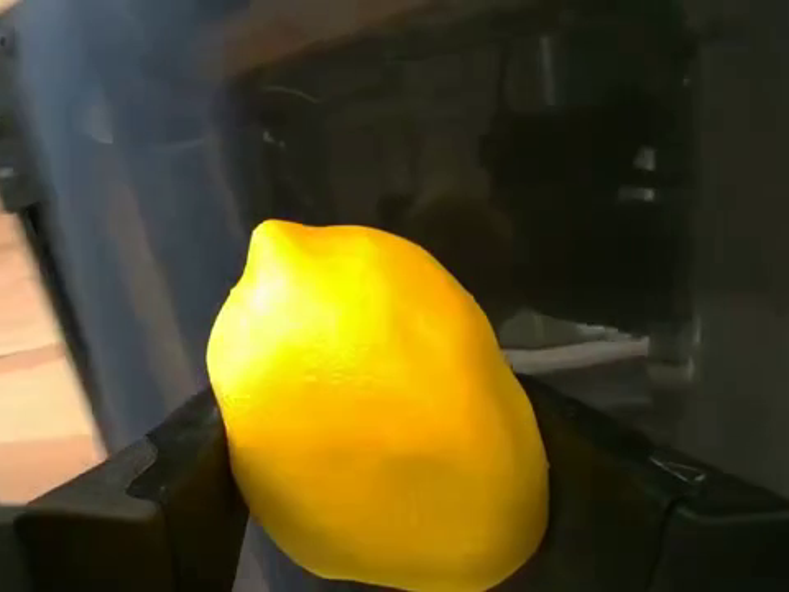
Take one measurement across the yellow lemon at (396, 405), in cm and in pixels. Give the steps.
Physical span ≈ 4.8 cm
Endpoints: (221, 405), (530, 405)
Apparent span = 530 - 221 = 309 px
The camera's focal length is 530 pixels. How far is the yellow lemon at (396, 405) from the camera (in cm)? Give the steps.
Distance = focal length * physical span / apparent span = 530 * 4.8 / 309 = 8.2 cm
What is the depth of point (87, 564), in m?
0.043
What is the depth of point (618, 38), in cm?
13.1
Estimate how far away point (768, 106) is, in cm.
12.6
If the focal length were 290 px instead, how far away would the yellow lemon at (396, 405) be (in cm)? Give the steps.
Distance = focal length * physical span / apparent span = 290 * 4.8 / 309 = 4.5 cm
